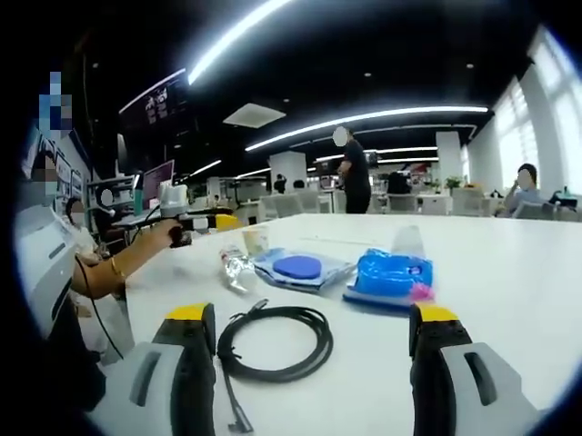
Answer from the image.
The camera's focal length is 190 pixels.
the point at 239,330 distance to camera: 211 millimetres
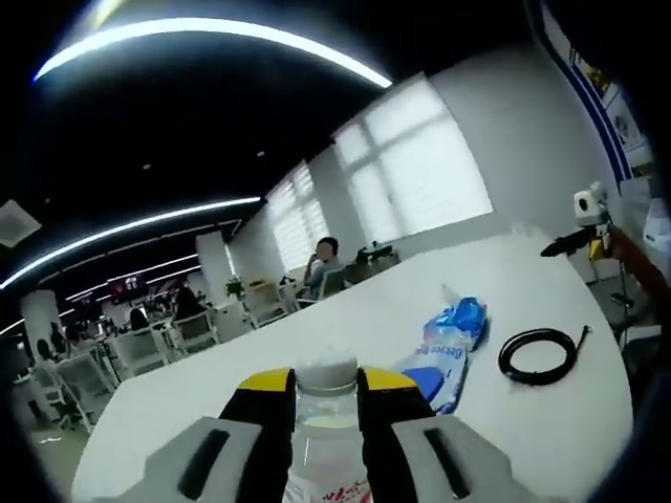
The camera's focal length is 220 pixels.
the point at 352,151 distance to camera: 2846 millimetres
